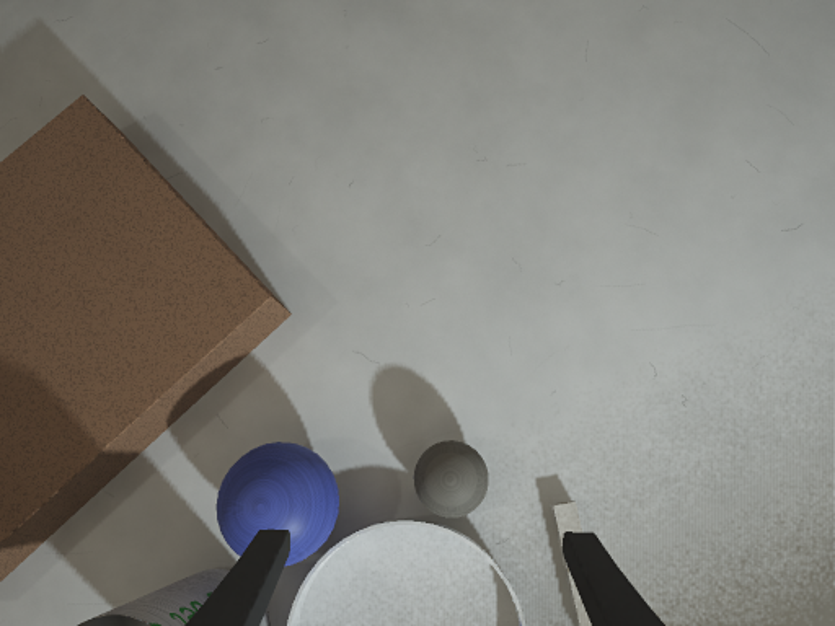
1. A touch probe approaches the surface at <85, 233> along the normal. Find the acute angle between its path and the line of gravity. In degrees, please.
about 0 deg
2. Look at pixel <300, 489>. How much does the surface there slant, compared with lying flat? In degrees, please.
about 39 deg
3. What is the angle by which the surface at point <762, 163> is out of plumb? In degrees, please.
about 90 deg
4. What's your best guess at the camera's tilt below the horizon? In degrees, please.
about 76 deg
